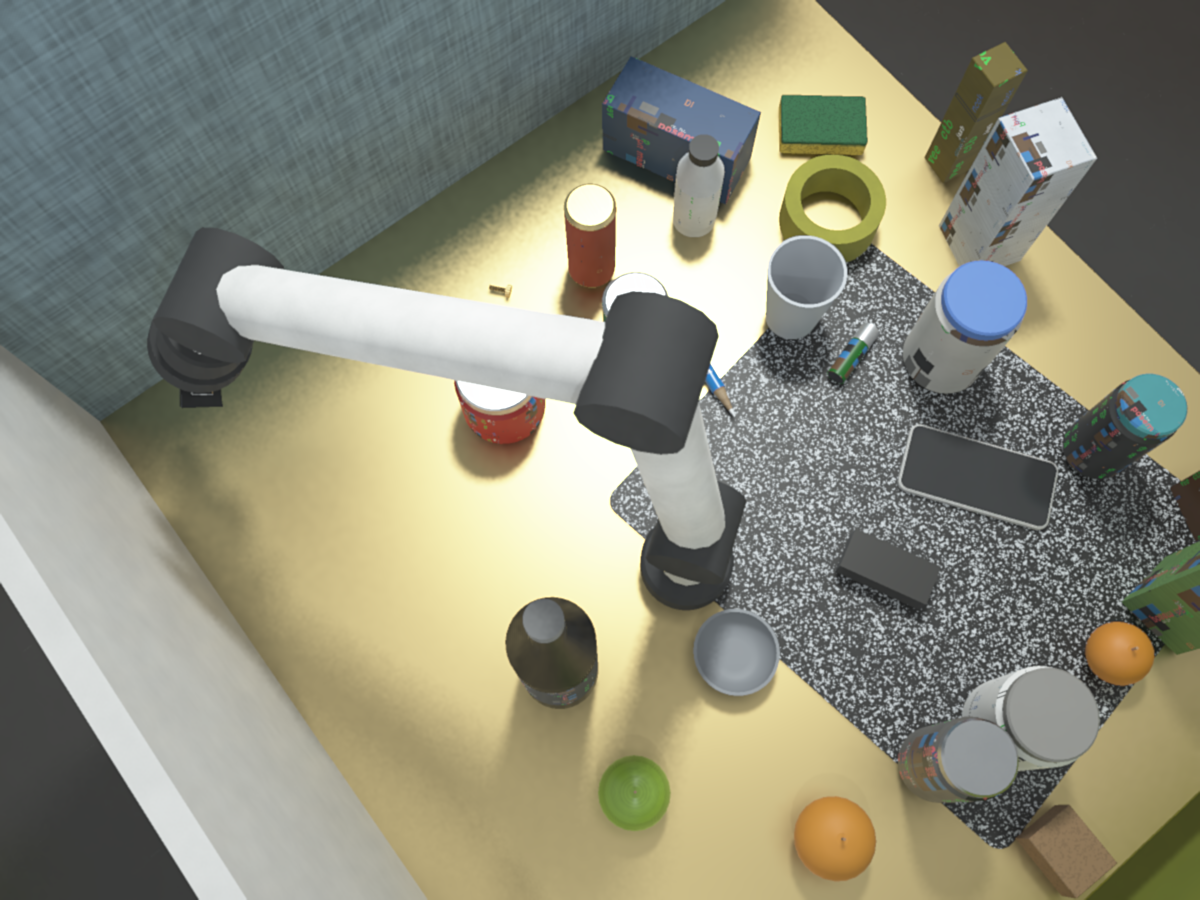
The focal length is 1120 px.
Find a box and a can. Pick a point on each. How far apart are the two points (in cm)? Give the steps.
Box: pixel (1016, 184), depth ≈ 106.5 cm
Can: pixel (590, 234), depth ≈ 111.3 cm
Difference in the image plane ≈ 40.8 cm
Depth difference = 111.3 - 106.5 = 4.8 cm
Distance = sqrt(difference in the image plane^2 + depth difference^2) = sqrt(40.8^2 + 4.8^2) = 41.1 cm
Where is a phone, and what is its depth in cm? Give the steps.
Pixel: (978, 477)
Opposite edges: (904, 456), (1052, 498)
Span in the image = sqrt((1052 - 904)^2 + (498 - 456)^2) = 154 px
Physical span ≈ 15.4 cm
Distance from the camera = focal length * physical span / span in the image = 1120 * 15.4 / 154 = 112.0 cm
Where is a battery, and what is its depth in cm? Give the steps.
Pixel: (853, 353)
Opposite edges: (833, 380), (873, 325)
Span in the image = sqrt((873 - 833)^2 + (380 - 325)^2) = 68 px
Physical span ≈ 7.6 cm
Distance from the camera = focal length * physical span / span in the image = 1120 * 7.6 / 68 = 125.2 cm
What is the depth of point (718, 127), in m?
1.189
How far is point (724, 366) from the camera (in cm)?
120.0
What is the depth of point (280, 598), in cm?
112.5
